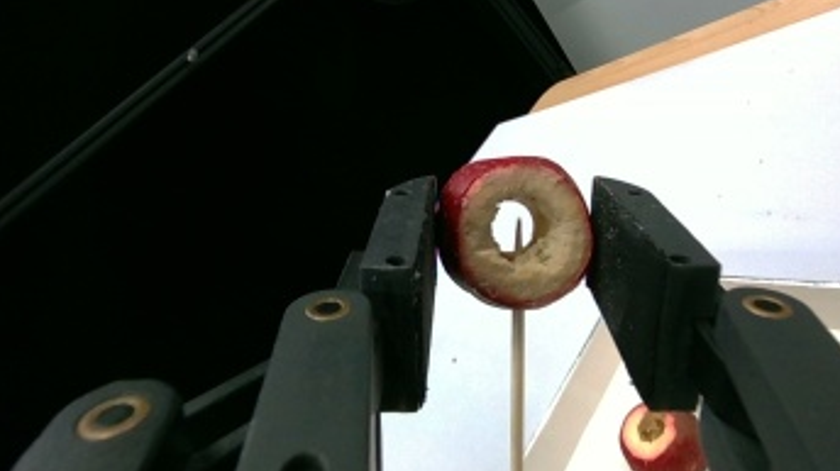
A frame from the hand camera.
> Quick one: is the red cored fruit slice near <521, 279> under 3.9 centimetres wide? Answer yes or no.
yes
